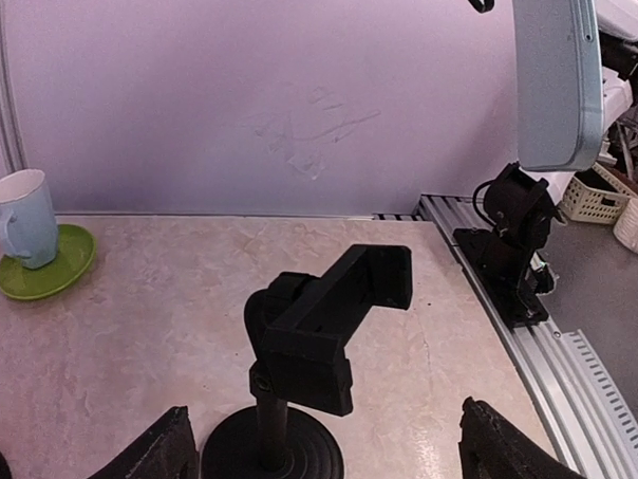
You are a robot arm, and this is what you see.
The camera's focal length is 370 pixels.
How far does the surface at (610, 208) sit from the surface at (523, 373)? 53.1 centimetres
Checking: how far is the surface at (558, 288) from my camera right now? 47.2 centimetres
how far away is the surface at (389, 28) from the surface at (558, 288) 45.8 centimetres
